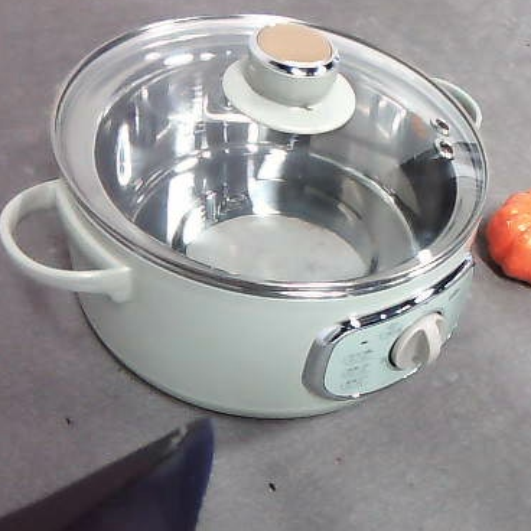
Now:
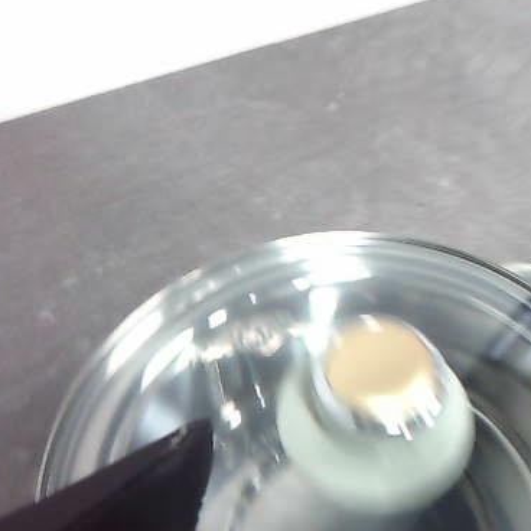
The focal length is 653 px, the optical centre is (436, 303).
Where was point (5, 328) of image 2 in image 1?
[24, 90]
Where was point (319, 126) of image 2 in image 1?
[307, 4]
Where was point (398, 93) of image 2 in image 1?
out of view
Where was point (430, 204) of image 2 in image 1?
hidden
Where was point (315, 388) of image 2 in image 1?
[251, 53]
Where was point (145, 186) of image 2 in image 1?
[152, 18]
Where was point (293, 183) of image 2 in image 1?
hidden
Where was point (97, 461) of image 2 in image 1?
[95, 110]
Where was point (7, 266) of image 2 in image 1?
[32, 50]
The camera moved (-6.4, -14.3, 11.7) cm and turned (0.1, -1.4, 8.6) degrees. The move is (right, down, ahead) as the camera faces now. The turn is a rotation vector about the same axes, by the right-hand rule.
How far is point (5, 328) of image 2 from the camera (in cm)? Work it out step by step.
In image 1: (24, 90)
Lens distortion: small
Corrected for the turn = (24, 90) rotated by (-0.1, 1.4, -8.6) degrees = (20, 156)
Disparity in y = 156 − 328 = -172 px
Pixels from centre = 156 − 303 = -147 px
Depth = (focal length × move down − pixels from centre × move ahead) ÷ disparity = (653 × (-14.3) − (-147) × 11.7) ÷ (-172) = (-9337.9 − (-1719.9)) ÷ (-172) = -7618 ÷ (-172) = 44.3 cm
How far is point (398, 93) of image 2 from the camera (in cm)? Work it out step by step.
In image 1: out of view, so can't triangulate
Depth ≈ 69.9 cm
